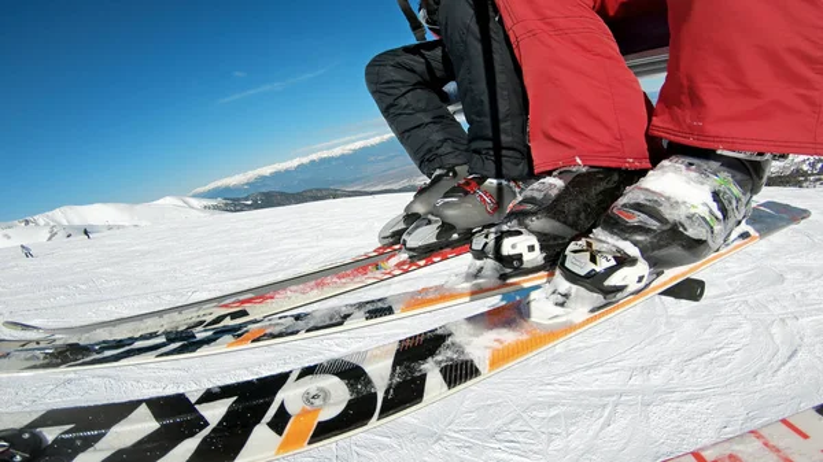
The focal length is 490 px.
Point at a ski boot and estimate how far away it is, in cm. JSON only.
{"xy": [654, 228], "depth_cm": 65.6}
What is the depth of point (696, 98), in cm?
67.1
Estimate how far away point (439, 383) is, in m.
0.658
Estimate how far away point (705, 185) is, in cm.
66.8
